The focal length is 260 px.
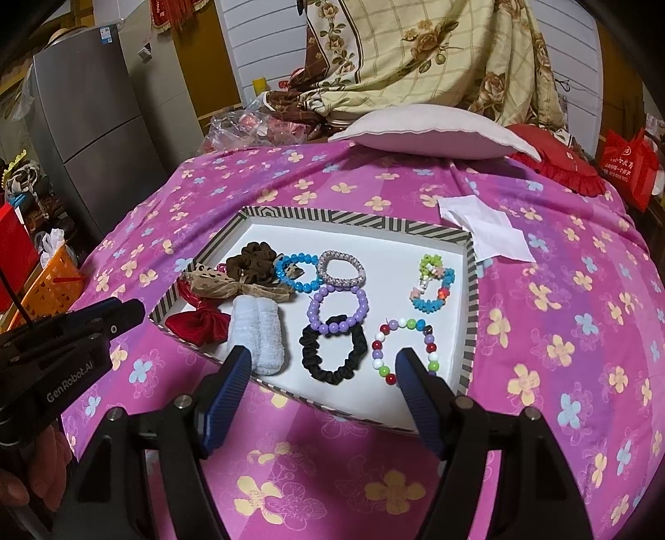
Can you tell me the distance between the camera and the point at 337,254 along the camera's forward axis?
309 mm

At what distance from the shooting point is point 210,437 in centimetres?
6.6

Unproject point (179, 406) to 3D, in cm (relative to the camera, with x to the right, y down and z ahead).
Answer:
(-4.9, 4.3, 7.2)

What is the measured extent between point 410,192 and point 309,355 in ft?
1.089

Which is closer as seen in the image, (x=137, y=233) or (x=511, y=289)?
(x=511, y=289)

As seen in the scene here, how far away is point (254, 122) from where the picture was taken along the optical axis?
81.5cm

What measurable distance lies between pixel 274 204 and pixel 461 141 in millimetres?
383

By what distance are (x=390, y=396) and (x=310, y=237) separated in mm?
235

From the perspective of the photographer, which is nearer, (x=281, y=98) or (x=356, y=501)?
(x=356, y=501)

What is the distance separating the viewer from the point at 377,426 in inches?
6.39

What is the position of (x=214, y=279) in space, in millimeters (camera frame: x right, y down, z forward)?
(-120, -6, 269)

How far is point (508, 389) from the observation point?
0.556 ft

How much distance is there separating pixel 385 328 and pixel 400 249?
11.8 centimetres

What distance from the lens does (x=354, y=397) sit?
0.657ft

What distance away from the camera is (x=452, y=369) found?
196 mm

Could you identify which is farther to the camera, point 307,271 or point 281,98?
point 281,98

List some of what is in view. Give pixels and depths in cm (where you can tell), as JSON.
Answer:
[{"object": "grey fridge", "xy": [96, 121]}, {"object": "heaped floral quilt", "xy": [416, 54]}, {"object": "white pillow", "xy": [432, 133], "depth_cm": 37.7}, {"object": "striped-rim white tray", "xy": [470, 299], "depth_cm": 21.6}, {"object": "red bow", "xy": [200, 324], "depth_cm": 24.6}]

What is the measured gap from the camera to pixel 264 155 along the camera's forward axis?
661 mm
